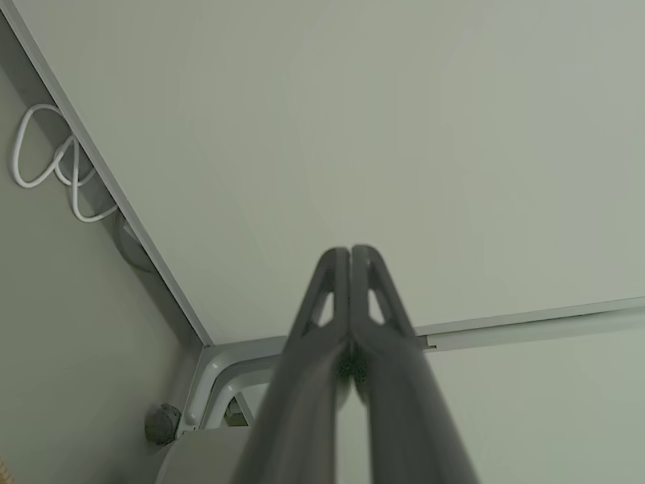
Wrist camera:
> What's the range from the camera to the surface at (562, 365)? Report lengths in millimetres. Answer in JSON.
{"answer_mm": 929}
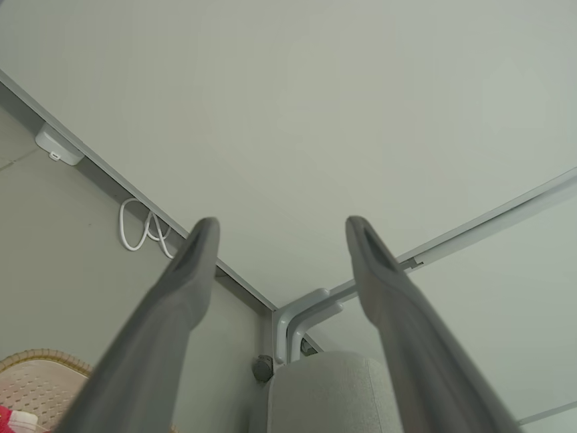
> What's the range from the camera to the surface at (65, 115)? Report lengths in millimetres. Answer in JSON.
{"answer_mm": 649}
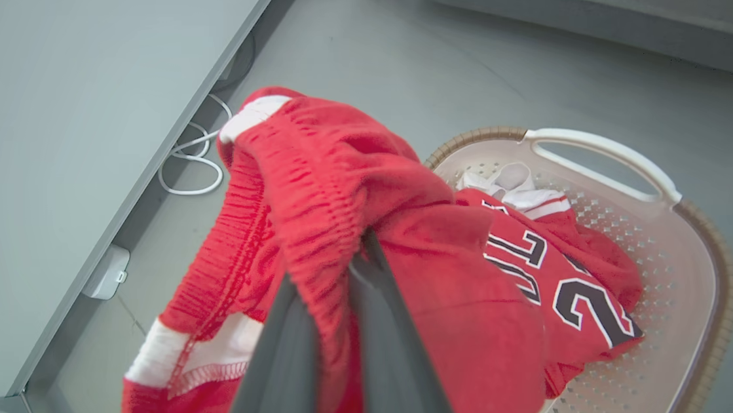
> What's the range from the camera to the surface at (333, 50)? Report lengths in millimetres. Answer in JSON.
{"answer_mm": 570}
